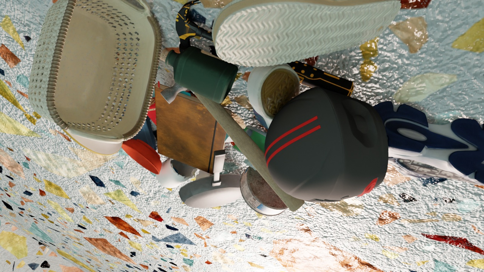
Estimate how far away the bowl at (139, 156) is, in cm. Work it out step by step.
Opposite edges: (123, 141), (160, 170)
Actual size across the view ≈ 11.8 cm
Size in the image = √((160 − 123)² + (170 − 141)²) = 47 px
Focal length ≈ 350 px
Depth = focal length × actual size / size in the image = 350 × 11.8 / 47 = 87.9 cm
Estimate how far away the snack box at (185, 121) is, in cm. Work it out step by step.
Opposite edges: (156, 132), (225, 132)
Actual size across the view ≈ 15.6 cm
Size in the image = 225 − 156 = 69 px
Depth = focal length × actual size / size in the image = 350 × 15.6 / 69 = 79.1 cm
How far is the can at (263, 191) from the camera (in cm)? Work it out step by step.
Opposite edges: (243, 172), (278, 214)
Actual size across the view ≈ 12.4 cm
Size in the image = √((278 − 243)² + (214 − 172)²) = 55 px
Depth = focal length × actual size / size in the image = 350 × 12.4 / 55 = 78.9 cm
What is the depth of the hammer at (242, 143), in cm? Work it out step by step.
Opposite edges: (202, 95), (296, 210)
Actual size across the view ≈ 27.3 cm
Size in the image = √((296 − 202)² + (210 − 95)²) = 149 px
Depth = focal length × actual size / size in the image = 350 × 27.3 / 149 = 64.1 cm
